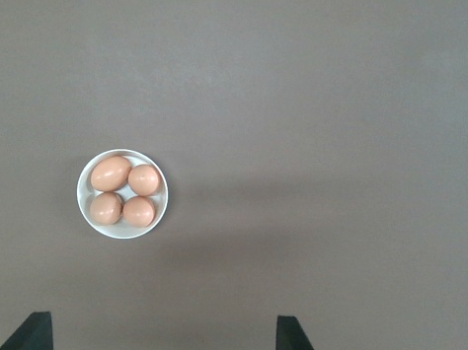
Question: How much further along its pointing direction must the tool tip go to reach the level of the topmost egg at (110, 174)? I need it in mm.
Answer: Approximately 349mm.

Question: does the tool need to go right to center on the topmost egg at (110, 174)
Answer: No.

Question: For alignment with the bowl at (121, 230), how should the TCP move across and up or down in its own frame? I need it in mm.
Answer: 82mm to the left, then 43mm down.

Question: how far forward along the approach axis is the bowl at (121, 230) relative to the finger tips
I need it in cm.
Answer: Approximately 35.3cm.

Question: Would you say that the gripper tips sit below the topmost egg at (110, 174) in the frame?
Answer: Yes.

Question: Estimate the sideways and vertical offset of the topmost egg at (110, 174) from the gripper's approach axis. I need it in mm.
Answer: 96mm to the left, then 34mm up.

